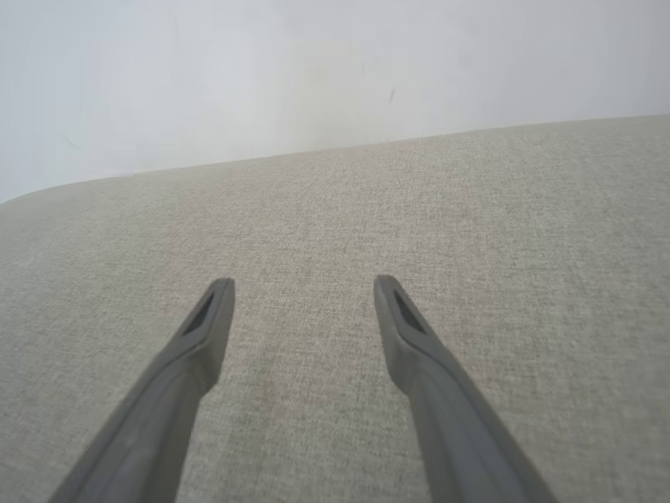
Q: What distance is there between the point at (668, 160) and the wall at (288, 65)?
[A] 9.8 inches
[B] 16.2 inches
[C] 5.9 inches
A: B
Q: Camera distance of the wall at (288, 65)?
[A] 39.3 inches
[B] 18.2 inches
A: B
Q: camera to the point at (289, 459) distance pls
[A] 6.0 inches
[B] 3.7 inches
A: B
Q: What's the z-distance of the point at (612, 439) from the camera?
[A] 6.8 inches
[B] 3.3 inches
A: B
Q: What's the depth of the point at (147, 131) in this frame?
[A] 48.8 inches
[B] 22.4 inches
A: B
